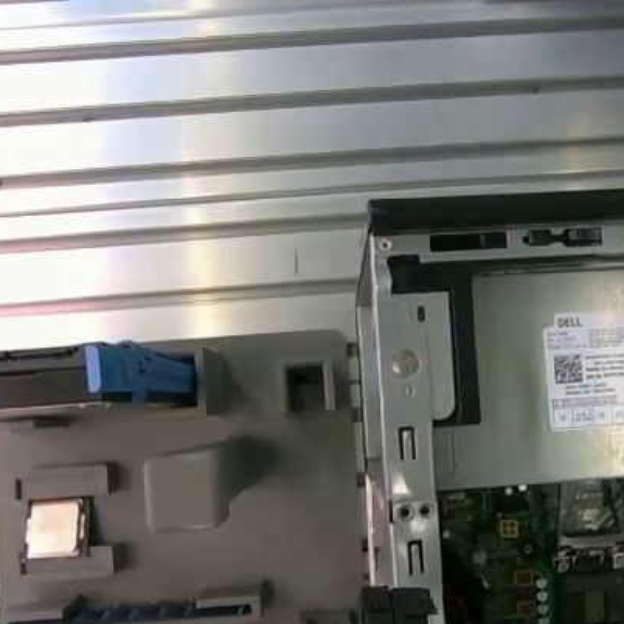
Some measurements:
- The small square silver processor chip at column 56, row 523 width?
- 0.034m, roughly.
